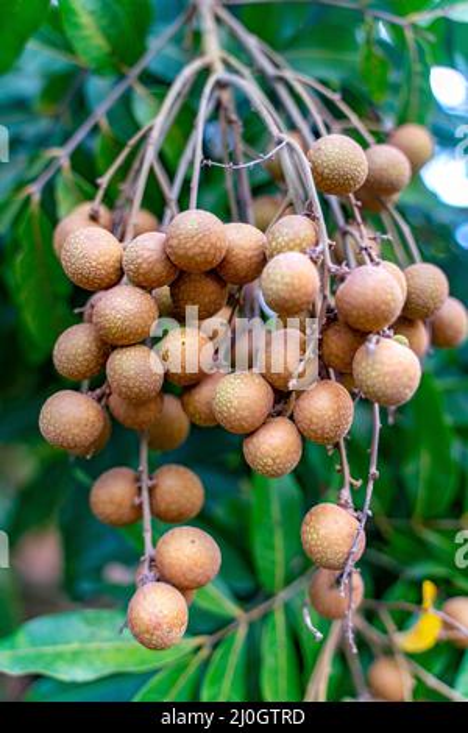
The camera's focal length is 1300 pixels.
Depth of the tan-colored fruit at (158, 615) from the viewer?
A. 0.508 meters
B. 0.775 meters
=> A
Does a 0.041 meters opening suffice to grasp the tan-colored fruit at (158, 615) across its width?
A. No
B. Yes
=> B
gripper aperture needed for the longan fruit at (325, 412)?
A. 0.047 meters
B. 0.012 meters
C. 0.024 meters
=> C
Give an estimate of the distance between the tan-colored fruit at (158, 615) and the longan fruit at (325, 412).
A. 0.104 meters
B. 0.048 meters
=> A
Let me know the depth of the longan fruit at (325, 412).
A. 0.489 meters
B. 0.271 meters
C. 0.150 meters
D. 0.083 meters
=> A
